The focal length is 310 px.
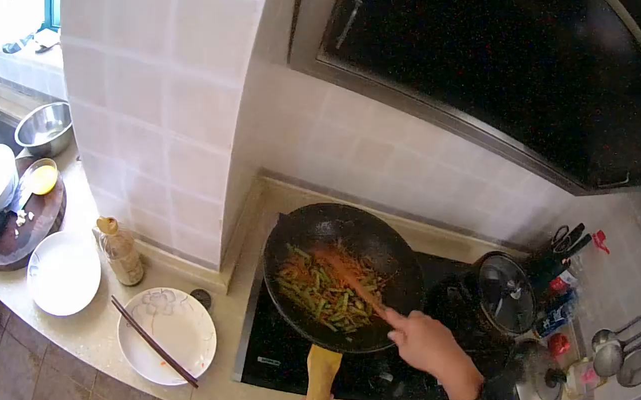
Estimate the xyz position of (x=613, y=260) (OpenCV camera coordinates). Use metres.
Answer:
(0.989, 0.236, 0.674)

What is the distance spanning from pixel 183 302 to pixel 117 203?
235mm

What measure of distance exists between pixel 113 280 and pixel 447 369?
0.609 meters

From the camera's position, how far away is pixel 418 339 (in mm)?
346

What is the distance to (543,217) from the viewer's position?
2.496 ft

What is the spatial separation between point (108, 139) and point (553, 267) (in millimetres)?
1131

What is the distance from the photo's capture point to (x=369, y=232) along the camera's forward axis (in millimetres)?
700

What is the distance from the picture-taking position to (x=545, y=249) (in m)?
0.756

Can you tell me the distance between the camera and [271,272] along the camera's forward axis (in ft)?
1.924

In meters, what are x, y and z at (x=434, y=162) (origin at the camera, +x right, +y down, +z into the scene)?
(0.283, -0.092, 0.730)

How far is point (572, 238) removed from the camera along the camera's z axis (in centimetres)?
70.8

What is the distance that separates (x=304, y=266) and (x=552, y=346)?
2.689 feet

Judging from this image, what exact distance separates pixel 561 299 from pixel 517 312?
0.573ft

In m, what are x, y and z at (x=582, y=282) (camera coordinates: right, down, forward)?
(0.832, 0.288, 0.698)

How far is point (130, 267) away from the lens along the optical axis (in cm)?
48.9

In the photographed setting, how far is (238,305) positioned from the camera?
0.601 m

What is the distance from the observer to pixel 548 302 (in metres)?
0.707
